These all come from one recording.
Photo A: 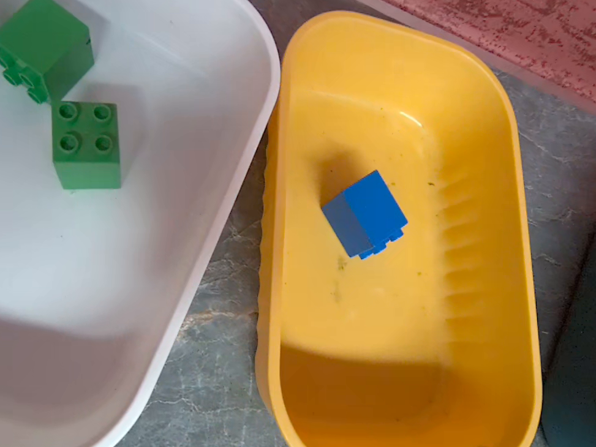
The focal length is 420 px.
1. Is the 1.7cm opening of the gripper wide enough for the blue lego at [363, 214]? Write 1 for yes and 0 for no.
0
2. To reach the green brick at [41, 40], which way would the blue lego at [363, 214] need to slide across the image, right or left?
left
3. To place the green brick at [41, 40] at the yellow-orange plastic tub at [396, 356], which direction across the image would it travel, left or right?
right
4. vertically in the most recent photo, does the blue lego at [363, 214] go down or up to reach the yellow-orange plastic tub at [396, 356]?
down
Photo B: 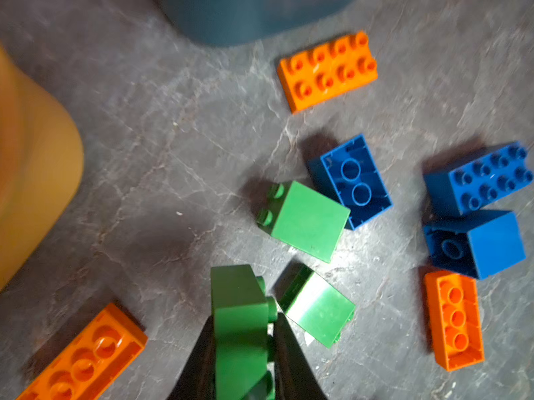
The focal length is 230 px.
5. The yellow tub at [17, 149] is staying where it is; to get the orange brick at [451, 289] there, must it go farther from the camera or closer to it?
closer
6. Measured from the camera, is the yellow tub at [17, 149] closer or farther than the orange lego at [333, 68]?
closer
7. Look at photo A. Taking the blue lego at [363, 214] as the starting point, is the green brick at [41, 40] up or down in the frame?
up
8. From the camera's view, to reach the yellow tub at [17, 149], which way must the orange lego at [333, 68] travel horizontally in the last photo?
left
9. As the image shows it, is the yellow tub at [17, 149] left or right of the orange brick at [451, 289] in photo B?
left
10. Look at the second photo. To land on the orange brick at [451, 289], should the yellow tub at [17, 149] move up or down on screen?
down
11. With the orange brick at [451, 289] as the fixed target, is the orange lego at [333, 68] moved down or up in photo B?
down
